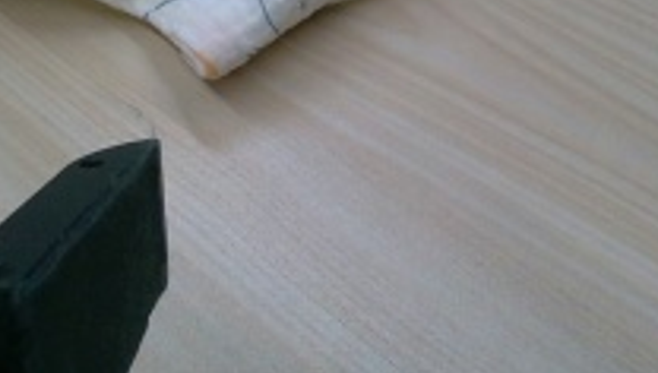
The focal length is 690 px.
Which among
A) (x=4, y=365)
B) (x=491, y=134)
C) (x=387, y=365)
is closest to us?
(x=4, y=365)

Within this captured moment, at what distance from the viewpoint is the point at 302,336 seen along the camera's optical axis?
15.6 cm

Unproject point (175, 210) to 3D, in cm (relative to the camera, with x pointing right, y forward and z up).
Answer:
(-3.7, 17.2, -0.5)

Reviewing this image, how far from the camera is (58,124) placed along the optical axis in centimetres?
18.5

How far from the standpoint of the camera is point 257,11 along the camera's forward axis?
187 millimetres

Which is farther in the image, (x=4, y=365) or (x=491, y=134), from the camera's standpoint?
(x=491, y=134)

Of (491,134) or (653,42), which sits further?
(653,42)

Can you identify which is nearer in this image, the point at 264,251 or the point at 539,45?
the point at 264,251

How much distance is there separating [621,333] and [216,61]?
124 millimetres

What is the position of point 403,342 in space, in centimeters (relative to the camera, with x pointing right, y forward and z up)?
(1.7, 15.6, -3.4)

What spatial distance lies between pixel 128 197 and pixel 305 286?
0.265 feet

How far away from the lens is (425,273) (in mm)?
166

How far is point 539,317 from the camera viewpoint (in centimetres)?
16.1

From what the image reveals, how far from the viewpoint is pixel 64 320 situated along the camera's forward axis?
7.4 centimetres

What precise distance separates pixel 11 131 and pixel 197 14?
58 millimetres

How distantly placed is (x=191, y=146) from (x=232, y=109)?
1.7cm

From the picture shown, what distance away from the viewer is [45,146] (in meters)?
0.181

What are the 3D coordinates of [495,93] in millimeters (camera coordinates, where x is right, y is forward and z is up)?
(50, 203, 28)

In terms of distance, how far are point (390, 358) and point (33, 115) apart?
114mm

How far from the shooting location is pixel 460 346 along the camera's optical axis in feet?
0.513

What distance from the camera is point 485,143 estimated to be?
0.628 ft

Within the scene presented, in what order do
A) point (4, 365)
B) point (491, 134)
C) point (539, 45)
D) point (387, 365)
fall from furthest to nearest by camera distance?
point (539, 45)
point (491, 134)
point (387, 365)
point (4, 365)

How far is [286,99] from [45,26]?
77 mm
